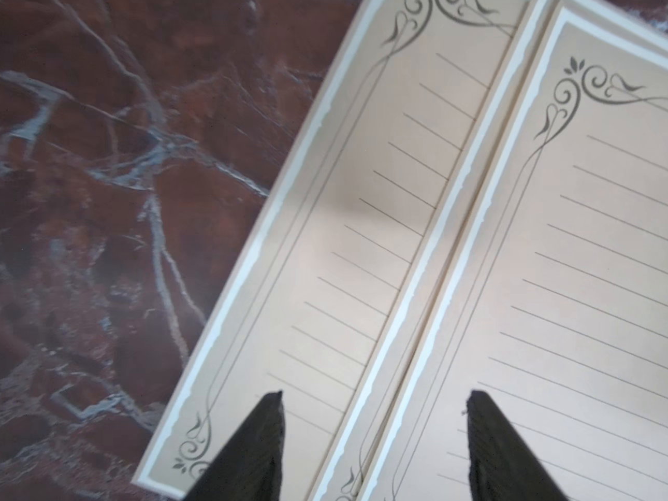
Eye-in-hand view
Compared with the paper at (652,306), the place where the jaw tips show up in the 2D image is lower.
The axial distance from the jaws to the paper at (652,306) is 5.2 cm.
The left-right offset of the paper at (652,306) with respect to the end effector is 11.7 cm to the right.
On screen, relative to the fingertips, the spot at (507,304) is higher.
